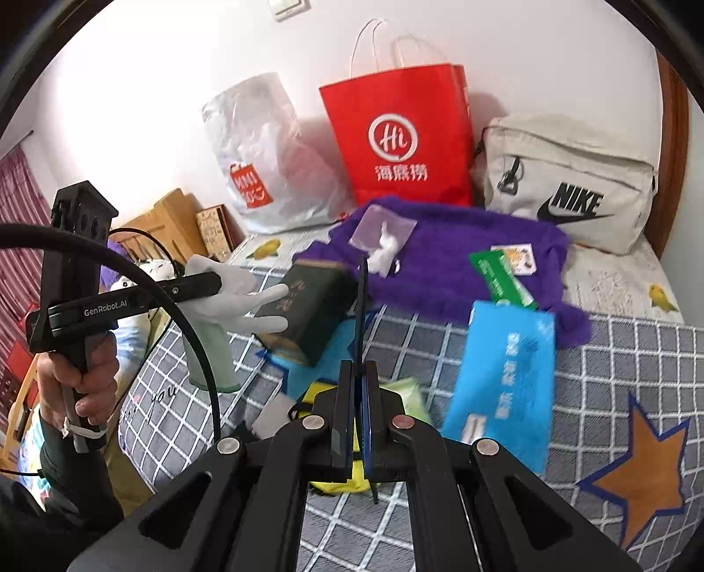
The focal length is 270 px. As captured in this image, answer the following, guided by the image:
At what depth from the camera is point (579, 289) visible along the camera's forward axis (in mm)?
285

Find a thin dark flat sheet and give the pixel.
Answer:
(361, 308)

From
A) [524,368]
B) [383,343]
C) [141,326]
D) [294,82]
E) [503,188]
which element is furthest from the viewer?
[141,326]

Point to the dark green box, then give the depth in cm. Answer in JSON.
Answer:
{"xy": [308, 308], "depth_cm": 29.7}

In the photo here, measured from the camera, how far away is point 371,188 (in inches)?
19.17

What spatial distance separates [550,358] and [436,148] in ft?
1.129

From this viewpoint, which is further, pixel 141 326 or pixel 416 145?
pixel 141 326

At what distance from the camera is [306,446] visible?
0.225 feet

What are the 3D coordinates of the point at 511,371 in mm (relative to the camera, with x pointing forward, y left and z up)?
(189, -125, -58)

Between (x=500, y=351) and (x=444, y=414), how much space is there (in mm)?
84

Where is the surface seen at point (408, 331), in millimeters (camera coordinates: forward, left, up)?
(314, -60, -38)

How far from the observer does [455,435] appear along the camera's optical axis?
0.172 m

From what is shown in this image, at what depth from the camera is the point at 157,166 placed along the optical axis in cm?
77.5

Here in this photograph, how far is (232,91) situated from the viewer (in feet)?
1.036

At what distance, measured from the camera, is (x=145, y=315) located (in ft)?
2.906

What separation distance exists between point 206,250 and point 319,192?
0.699 meters

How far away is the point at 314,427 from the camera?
75 mm

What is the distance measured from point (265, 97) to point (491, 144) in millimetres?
387

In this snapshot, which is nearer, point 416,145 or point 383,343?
point 383,343
